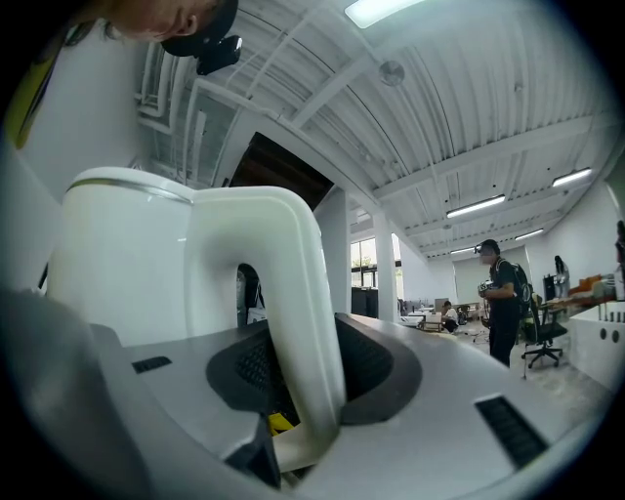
1. Would you say the surface at [314, 151] lies more than 2.9 feet from where the camera is? True or false?
True
2. What's the distance to the surface at [391, 250] from the camera position? No need to be exact. Write numbers in words.
Eight feet
3. How far does the surface at [422, 311] lie from the point of view of this shot? No need to be exact. Write numbers in words.
Eleven feet
4. How much is the distance from the surface at [422, 311] to the surface at [419, 275]? No need to be exact. Write numbers in words.
Six feet
5. From the camera, how far is the surface at [240, 175]? No need to be exact. Write numbers in words.
Six feet
